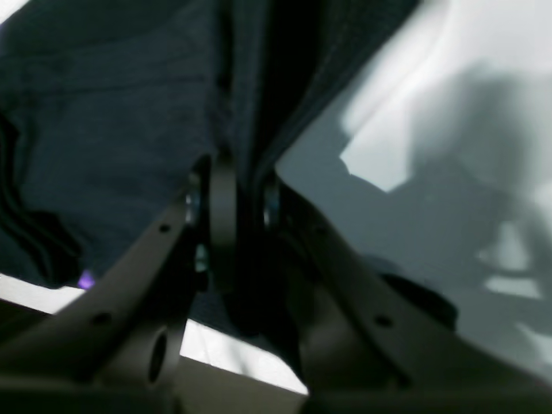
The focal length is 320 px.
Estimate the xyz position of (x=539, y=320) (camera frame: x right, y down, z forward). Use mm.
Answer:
(103, 45, 136)

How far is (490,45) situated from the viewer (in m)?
0.101

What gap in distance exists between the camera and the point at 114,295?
2.35 inches

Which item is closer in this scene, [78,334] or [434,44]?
[78,334]

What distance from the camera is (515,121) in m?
0.106

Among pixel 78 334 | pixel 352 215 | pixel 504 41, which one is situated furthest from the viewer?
pixel 352 215

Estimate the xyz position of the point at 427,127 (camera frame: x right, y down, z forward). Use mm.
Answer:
(53, -28, 118)

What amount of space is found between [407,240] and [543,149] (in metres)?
0.054

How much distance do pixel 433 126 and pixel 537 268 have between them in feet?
0.218

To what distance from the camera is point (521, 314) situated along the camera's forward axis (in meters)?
0.137

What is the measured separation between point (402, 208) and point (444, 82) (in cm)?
4.8

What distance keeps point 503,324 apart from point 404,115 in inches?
3.83

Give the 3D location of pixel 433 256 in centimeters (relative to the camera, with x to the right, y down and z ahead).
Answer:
(6.5, 2.1, 13.9)

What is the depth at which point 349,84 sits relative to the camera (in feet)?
0.375

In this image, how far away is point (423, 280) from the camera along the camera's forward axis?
145mm

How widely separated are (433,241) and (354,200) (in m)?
0.035

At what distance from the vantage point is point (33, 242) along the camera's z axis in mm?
204

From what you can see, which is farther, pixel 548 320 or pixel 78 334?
pixel 548 320

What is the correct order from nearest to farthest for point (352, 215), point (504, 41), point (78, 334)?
point (78, 334) → point (504, 41) → point (352, 215)

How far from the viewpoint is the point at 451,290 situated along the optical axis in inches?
5.64

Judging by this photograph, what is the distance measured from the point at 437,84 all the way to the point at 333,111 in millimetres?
35

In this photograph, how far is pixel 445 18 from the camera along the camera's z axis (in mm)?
102

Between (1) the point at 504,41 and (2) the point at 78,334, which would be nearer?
(2) the point at 78,334
